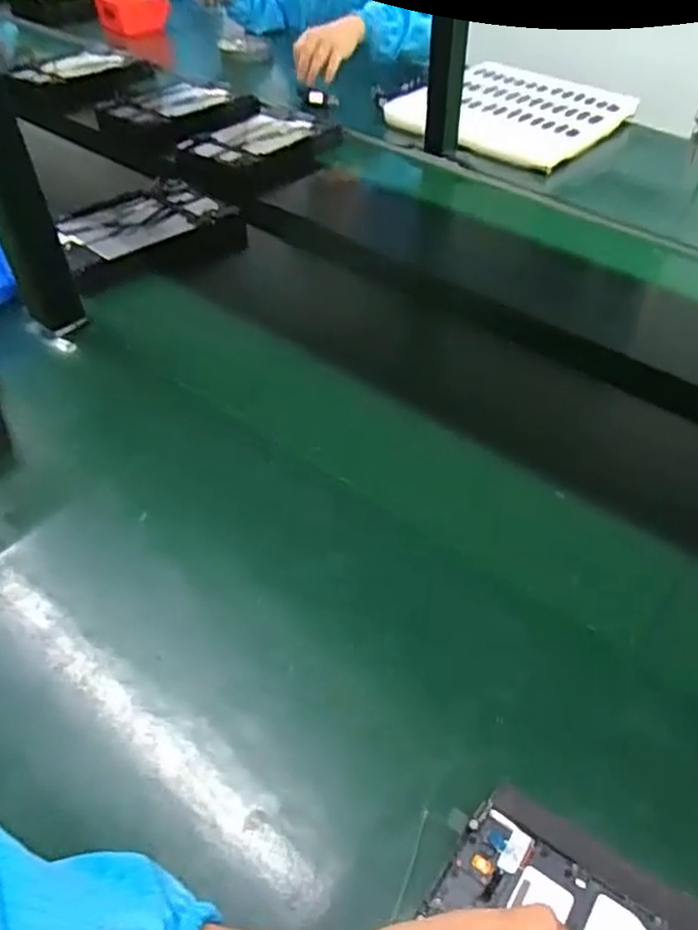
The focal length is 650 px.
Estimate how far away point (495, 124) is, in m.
1.157
